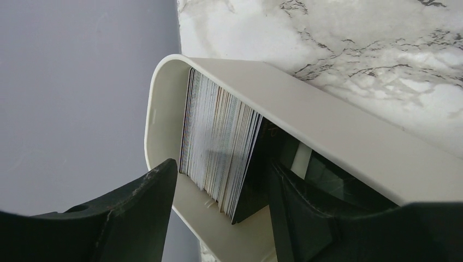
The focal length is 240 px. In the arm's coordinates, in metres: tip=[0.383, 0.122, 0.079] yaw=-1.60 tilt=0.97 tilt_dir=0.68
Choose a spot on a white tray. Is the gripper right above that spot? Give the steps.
White tray: at (409, 170)
Spot straight below the gripper: (228, 161)
Offset right in the picture ~ 0.094 m
Offset up in the picture ~ 0.016 m, after correcting for the viewing angle (in raw pixels, the point is below the landing spot)
Picture right, in the arm's axes = (cos(yaw), sin(yaw)) = (cos(-1.60), sin(-1.60)) = (-0.029, -1.000)
Picture up, in the arm's axes = (-sin(yaw), cos(yaw)) = (1.000, -0.029)
Move = offset right * picture right + offset up * picture up = 0.094 * (-0.029, -1.000) + 0.016 * (1.000, -0.029) = (0.013, -0.094) m
Target = tip + move = (0.383, 0.122) + (0.013, -0.094) = (0.396, 0.028) m
Distance to move = sqrt(0.013**2 + (-0.094)**2) = 0.095 m
Lined up (within 0.02 m)? 0.095 >= 0.02, so no
